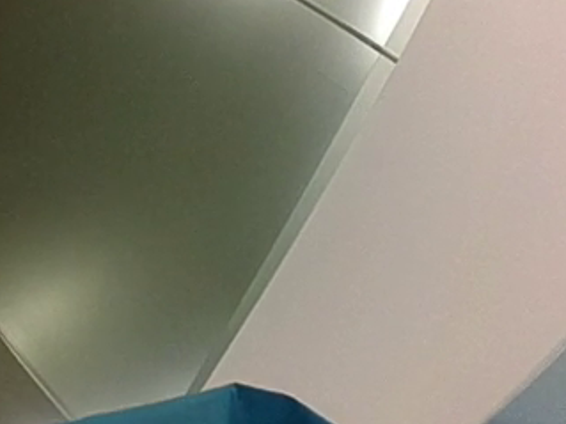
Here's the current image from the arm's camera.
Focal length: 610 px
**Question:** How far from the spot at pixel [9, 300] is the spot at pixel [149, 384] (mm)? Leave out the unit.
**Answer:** 443

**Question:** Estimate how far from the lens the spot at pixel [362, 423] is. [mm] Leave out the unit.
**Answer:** 726

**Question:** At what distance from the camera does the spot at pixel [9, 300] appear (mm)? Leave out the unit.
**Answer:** 1243

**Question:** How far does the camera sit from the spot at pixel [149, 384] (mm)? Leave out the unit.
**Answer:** 1020

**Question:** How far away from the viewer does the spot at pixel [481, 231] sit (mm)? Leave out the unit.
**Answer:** 591

